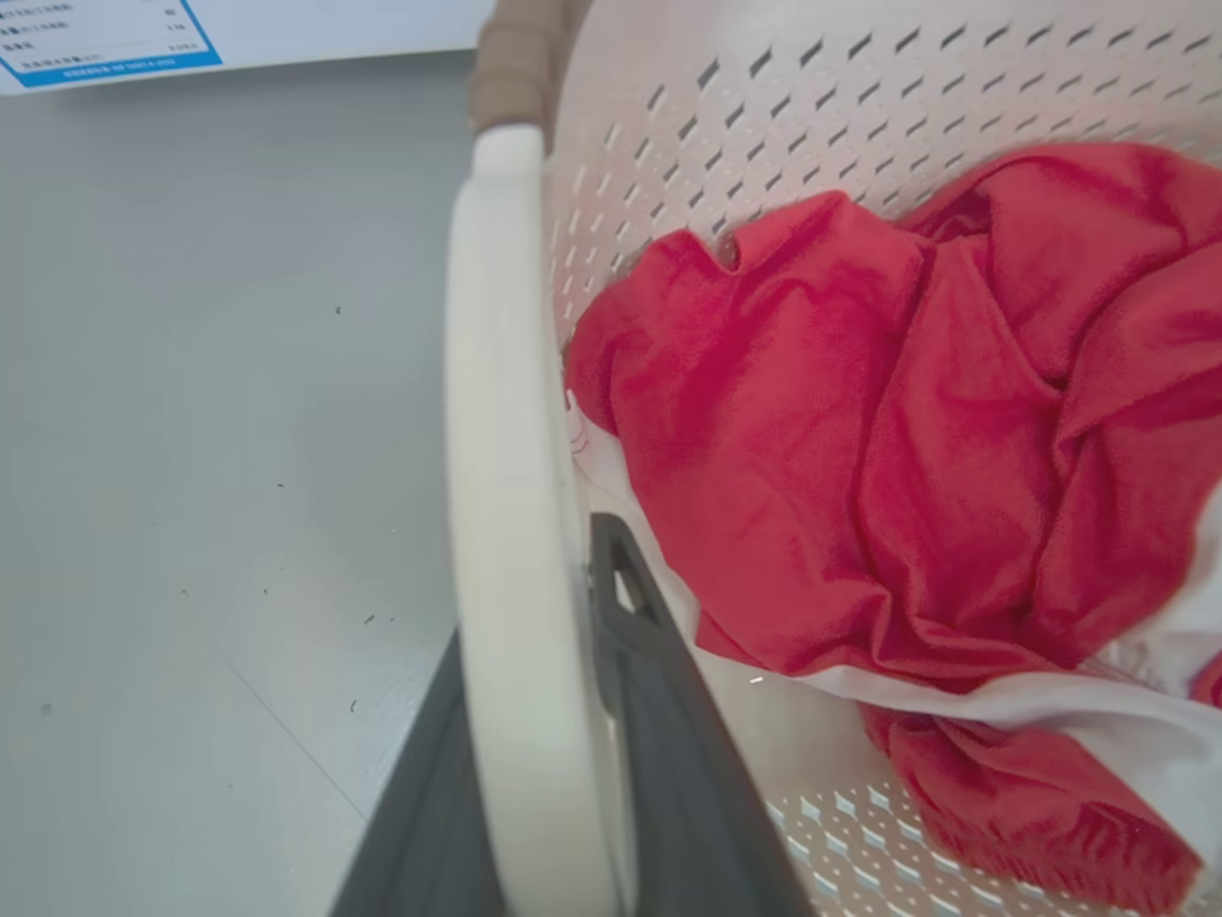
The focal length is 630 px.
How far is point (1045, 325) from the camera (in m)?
0.180
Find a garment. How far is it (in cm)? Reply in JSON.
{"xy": [955, 412], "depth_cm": 19.0}
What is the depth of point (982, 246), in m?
0.188
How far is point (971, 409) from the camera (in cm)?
18.8
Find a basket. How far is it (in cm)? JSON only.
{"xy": [746, 106], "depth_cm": 15.4}
